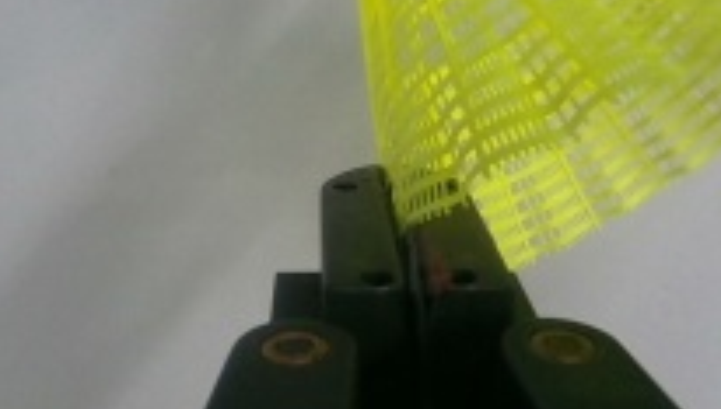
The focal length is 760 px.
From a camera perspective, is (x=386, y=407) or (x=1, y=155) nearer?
(x=386, y=407)

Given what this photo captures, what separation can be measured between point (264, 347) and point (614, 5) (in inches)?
2.24

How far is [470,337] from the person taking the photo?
0.280ft

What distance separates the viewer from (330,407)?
7.0cm

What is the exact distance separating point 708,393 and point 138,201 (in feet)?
0.473

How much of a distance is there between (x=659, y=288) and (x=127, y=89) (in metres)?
0.130

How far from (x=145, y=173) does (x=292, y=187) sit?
0.030 m

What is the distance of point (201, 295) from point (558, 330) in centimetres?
9.0

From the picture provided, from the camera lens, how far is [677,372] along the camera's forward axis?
0.606 ft

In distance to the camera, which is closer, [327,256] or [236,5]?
[327,256]

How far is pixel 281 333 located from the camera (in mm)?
82

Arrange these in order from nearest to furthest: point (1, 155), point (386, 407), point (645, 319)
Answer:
point (386, 407), point (1, 155), point (645, 319)

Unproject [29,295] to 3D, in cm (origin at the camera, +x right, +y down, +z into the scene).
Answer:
(-6.5, 1.8, 14.6)

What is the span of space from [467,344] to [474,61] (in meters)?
0.035

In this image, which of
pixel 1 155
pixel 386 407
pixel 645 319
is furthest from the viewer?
pixel 645 319

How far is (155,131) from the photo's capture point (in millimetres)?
154

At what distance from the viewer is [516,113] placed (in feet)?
0.308

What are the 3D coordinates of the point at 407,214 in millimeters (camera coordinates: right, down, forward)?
(6, 2, 104)

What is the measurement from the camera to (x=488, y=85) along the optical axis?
0.095 m

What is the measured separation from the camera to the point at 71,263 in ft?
0.487

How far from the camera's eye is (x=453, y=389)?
8.6 centimetres

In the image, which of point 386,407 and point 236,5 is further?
point 236,5

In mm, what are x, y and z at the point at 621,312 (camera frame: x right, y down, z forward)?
(62, 26, 181)
